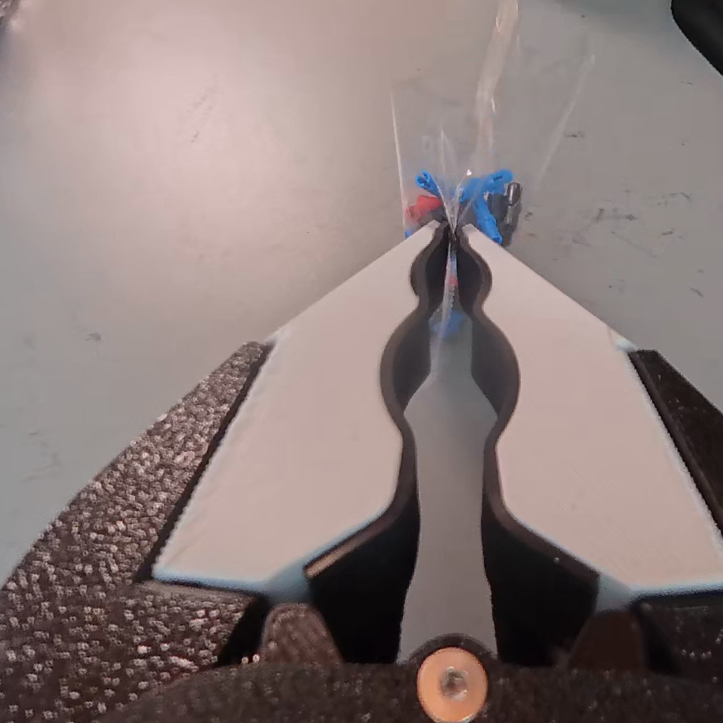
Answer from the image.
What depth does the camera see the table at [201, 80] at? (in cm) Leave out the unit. 28.1
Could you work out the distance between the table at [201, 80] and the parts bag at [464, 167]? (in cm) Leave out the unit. 16.7
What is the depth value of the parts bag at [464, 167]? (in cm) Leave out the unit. 17.1
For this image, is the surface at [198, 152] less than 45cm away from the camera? yes
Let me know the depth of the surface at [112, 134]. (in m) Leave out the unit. 0.266
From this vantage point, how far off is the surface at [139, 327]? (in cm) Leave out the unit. 22.0
